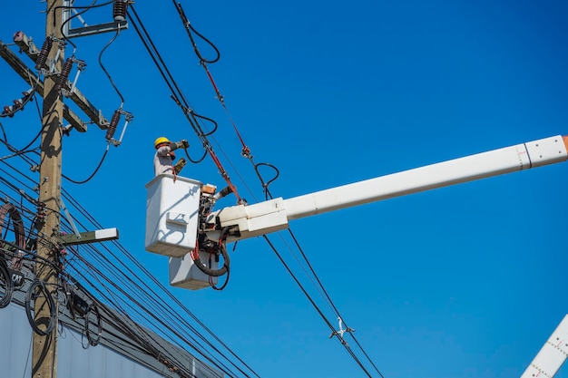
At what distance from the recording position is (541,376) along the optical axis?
1945cm

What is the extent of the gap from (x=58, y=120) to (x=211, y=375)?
2855cm

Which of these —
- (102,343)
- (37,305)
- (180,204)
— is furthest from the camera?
(102,343)

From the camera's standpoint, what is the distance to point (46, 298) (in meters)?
12.4

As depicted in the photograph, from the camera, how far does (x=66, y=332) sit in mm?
24547

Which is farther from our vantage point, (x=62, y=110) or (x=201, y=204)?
(x=62, y=110)

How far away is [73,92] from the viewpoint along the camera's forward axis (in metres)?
13.9

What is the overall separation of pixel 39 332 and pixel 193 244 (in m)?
3.75

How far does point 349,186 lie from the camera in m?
10.4

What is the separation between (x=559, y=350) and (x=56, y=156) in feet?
41.5

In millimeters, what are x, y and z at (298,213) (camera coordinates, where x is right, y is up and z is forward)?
(177, -309, 10539)

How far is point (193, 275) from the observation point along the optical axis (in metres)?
10.4

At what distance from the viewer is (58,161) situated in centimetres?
1320

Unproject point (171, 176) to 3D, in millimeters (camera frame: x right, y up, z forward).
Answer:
(-1363, 153, 10094)

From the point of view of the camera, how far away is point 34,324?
478 inches

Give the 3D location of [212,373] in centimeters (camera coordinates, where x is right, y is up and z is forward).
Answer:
(-338, -878, 3969)

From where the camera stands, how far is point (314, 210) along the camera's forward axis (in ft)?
34.4

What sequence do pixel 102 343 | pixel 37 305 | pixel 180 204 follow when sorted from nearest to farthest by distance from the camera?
pixel 180 204 < pixel 37 305 < pixel 102 343

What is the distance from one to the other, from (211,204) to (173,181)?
78 cm

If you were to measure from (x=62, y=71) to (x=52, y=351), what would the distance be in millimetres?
4465

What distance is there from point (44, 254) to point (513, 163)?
23.1 ft

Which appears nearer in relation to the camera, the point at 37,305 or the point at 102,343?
the point at 37,305

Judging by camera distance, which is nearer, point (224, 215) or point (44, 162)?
point (224, 215)
